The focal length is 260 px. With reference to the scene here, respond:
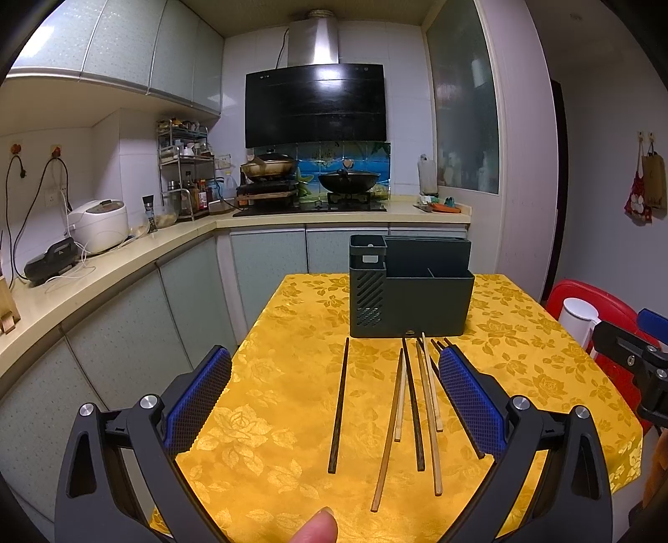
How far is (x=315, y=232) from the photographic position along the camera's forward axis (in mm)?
1118

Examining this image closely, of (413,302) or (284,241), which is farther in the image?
(284,241)

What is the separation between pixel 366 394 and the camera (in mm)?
316

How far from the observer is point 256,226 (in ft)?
3.666

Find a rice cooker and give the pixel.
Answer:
[98,225]

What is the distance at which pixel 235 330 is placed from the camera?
4.416 feet

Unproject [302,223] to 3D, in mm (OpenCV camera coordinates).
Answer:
(-134, -236, 1109)

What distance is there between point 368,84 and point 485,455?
1663 mm

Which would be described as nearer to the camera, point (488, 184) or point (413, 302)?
point (413, 302)

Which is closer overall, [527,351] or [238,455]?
[238,455]

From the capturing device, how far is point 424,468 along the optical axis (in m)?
0.199

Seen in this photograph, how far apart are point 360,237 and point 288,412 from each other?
305mm

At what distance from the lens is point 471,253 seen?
1063 millimetres

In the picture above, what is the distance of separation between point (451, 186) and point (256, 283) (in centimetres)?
116.4

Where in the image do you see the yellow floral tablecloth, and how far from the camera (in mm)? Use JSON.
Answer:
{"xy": [292, 333], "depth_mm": 457}

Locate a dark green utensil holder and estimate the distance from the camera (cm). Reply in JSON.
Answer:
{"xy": [411, 288], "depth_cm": 39.4}

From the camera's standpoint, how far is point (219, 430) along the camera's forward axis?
0.829 ft

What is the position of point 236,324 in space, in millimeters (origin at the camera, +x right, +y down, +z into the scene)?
(-535, 257, 1330)

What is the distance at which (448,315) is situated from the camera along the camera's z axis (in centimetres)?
40.7

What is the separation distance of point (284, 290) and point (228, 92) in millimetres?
1582
